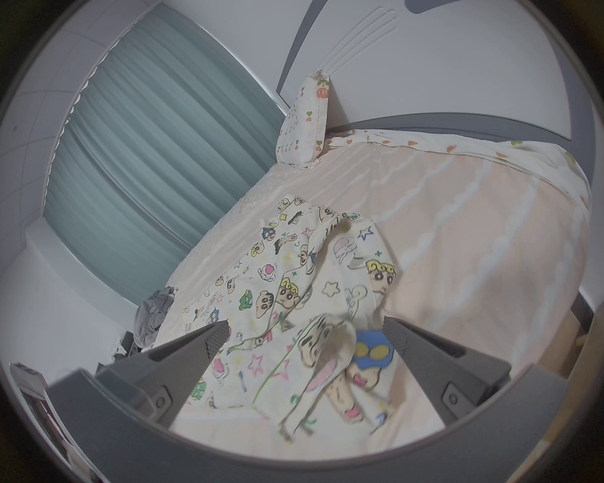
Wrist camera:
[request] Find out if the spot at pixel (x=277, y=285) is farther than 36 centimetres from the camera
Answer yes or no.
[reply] No.
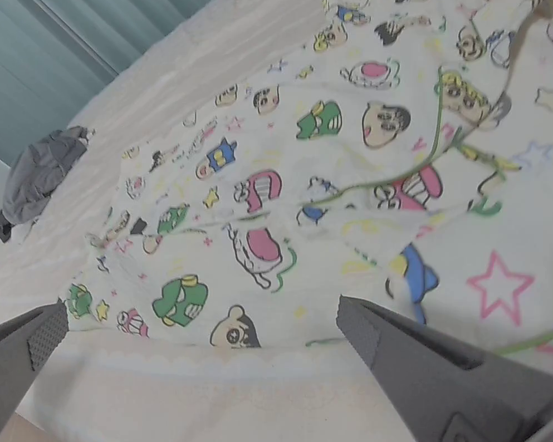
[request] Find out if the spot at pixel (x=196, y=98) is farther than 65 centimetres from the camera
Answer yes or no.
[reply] No.
